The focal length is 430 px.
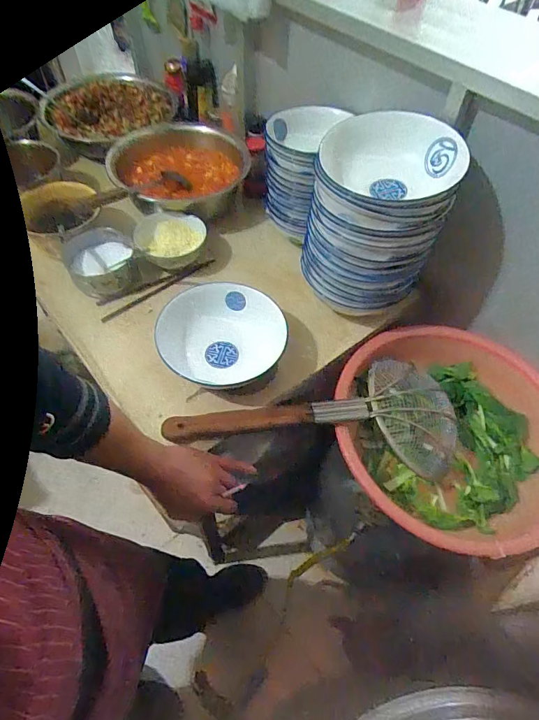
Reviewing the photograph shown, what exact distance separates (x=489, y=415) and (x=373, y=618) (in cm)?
70.2

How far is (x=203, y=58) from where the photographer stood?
3.590 ft

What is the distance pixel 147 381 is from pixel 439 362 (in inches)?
21.99

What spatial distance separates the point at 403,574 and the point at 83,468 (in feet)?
3.180

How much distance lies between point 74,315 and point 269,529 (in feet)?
2.871

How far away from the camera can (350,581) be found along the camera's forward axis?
4.012ft

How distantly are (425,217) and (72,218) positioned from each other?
0.670 meters

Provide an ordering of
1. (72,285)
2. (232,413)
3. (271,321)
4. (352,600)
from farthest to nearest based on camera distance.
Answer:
1. (352,600)
2. (72,285)
3. (271,321)
4. (232,413)

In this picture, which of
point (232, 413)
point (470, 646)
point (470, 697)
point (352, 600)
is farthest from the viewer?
point (352, 600)

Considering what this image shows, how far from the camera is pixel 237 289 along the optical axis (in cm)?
75.2

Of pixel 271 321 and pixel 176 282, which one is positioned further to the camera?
pixel 176 282

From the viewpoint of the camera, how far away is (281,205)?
0.836 meters

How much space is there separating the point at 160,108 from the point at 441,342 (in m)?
0.921

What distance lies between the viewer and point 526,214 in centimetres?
68.3

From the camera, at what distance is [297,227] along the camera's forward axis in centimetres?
85.5

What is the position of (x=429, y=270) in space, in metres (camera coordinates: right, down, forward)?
(0.291, -0.161, 0.779)

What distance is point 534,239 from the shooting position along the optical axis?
0.697 metres

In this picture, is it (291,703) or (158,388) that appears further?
(291,703)

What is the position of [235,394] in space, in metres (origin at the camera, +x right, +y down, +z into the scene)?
(-0.056, 0.057, 0.711)

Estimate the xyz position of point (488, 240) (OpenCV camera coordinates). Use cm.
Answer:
(36.7, -20.0, 72.1)

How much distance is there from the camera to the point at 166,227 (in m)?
0.885

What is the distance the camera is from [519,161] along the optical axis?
63.4cm

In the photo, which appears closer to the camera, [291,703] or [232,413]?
[232,413]
